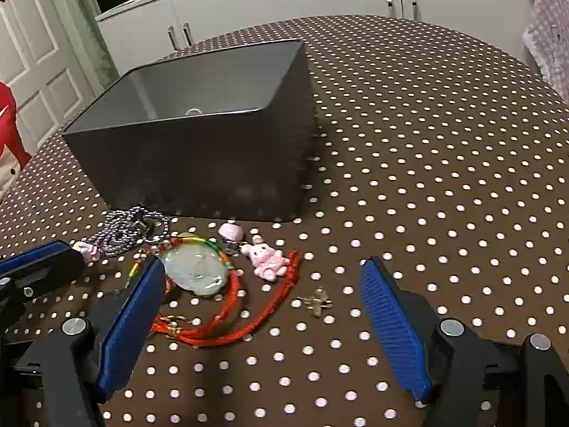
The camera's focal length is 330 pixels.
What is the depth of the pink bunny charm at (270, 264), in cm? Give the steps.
Actual size ≈ 2.0 cm
Opposite edges: (257, 243), (278, 277)
Size in pixels = √((278 - 257)² + (277 - 243)²) = 40 px
Depth = focal length · actual size / size in pixels = 330 · 2.0 / 40 = 16.5 cm
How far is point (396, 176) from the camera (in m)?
0.181
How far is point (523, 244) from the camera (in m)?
0.122
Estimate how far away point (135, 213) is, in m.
0.198
